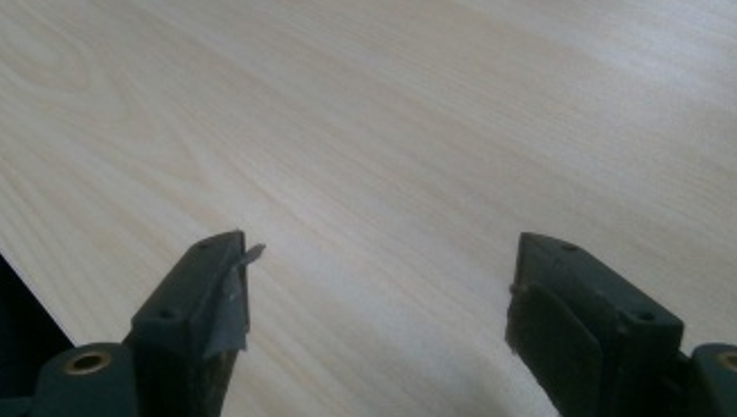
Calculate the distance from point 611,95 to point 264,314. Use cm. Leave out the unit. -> 14.0
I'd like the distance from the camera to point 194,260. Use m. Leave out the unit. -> 0.084
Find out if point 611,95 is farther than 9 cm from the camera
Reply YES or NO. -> YES
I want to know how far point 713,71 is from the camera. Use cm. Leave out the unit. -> 18.2
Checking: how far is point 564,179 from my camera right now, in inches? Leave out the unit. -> 6.3
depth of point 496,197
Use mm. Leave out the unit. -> 158
